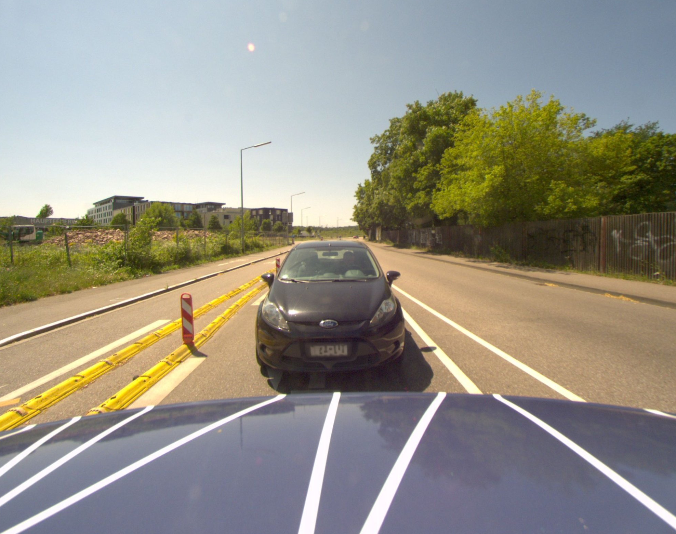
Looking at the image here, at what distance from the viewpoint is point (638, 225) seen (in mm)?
9658

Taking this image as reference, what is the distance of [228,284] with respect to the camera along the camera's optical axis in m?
11.1

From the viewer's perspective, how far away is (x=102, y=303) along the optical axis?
7949 mm

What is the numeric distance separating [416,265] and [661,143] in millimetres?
52628

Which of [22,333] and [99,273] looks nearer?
[22,333]

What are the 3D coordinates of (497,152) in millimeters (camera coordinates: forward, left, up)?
(13694, -7238, 5214)

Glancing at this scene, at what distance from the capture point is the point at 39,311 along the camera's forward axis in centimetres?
724

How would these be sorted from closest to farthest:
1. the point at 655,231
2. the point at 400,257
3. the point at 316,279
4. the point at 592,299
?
the point at 316,279 < the point at 592,299 < the point at 655,231 < the point at 400,257

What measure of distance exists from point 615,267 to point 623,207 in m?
53.1

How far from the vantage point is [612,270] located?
10.6m

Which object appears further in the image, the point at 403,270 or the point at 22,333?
the point at 403,270

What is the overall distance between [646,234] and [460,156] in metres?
11.0

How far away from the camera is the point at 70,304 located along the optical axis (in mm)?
7866

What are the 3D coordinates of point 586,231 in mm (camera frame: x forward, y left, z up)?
(11525, -9241, 1356)

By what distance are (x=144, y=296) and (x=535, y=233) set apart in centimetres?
1551

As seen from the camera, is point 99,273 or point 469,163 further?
point 469,163

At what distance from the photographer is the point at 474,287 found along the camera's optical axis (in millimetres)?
10166

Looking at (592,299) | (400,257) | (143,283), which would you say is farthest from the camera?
(400,257)

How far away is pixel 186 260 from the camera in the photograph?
16.3m

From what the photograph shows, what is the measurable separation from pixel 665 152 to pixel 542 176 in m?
47.5

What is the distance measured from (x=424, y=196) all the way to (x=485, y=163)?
23.0 ft

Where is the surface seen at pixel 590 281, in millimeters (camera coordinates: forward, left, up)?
(10301, -8267, -453)

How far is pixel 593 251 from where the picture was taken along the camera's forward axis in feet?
37.1
